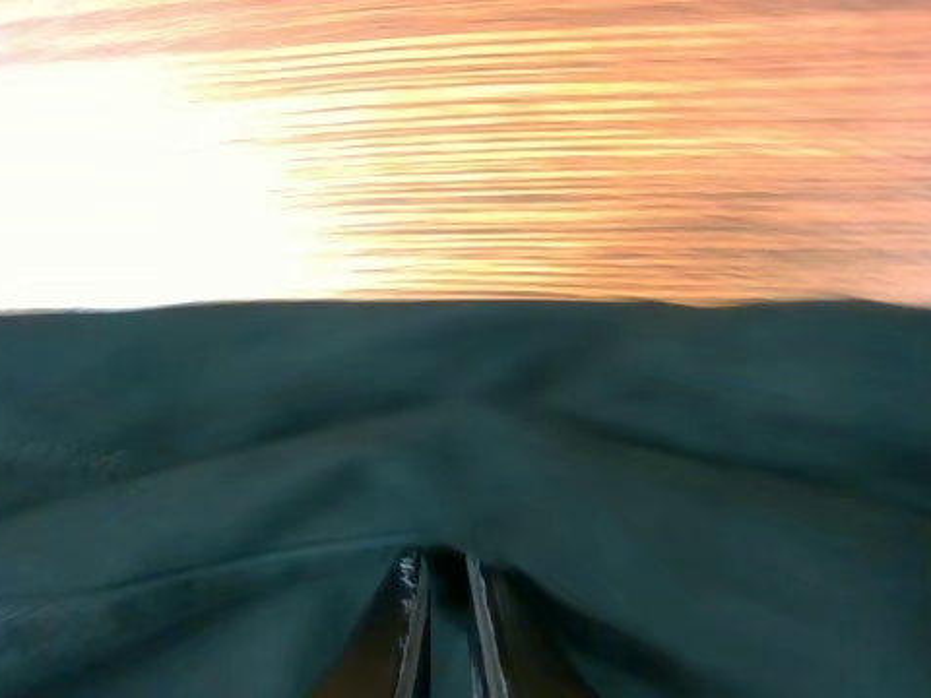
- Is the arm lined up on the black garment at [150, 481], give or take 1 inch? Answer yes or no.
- No
